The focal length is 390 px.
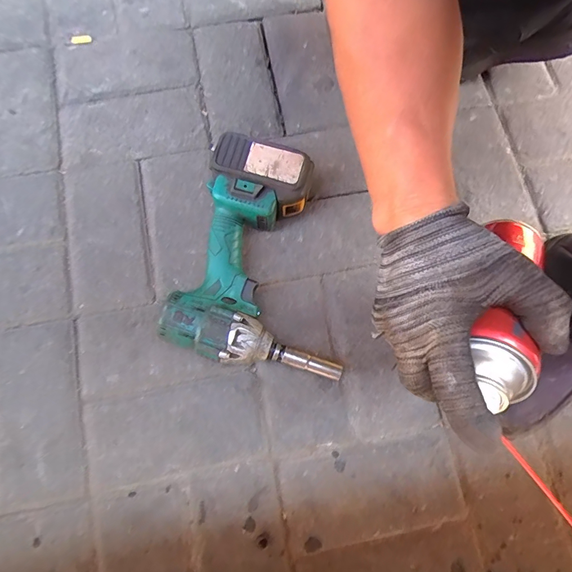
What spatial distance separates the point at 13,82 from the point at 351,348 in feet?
1.918

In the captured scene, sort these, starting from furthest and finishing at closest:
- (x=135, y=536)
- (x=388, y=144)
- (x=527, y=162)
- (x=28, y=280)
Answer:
(x=527, y=162), (x=28, y=280), (x=135, y=536), (x=388, y=144)

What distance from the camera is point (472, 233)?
0.242 m

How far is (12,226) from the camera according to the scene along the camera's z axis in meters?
0.482

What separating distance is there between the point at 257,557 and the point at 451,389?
12.74 inches

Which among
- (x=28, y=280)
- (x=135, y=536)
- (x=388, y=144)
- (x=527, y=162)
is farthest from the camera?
(x=527, y=162)

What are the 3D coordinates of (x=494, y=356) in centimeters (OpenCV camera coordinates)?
(12.8, 4.3, 23.8)

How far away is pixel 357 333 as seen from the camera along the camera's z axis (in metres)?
0.461

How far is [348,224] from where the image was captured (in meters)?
0.492

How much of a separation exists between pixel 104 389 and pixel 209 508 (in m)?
0.175

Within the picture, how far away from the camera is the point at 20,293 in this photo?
1.532 ft

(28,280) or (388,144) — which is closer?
(388,144)

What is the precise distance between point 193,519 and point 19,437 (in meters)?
0.212

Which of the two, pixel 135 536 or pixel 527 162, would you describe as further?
pixel 527 162

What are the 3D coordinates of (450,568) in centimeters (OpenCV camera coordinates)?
(17.1, 29.5, 40.6)

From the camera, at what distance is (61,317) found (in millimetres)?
462

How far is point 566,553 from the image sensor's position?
41.1 cm

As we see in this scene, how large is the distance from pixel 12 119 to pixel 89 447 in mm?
439

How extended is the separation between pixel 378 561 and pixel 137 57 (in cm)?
68.9

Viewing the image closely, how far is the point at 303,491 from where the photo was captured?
0.421 m

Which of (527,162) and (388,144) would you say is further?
(527,162)

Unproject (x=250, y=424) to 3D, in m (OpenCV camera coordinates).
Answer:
(-0.040, 0.155, 0.436)

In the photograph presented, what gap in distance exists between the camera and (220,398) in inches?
17.31
